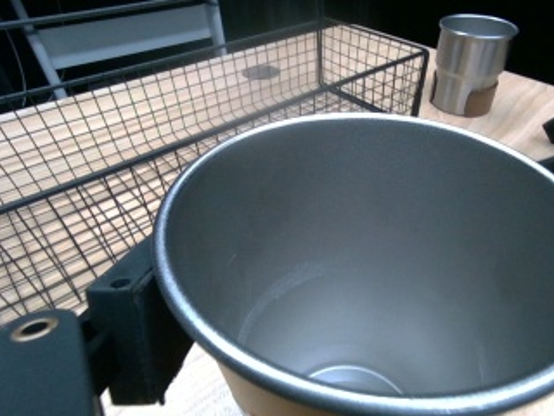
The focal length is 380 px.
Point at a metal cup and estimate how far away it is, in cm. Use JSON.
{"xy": [459, 97], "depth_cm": 39.5}
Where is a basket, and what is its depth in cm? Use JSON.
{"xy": [77, 160], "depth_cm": 33.3}
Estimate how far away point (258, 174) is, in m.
0.088
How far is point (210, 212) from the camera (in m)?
0.077
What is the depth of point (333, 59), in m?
0.536
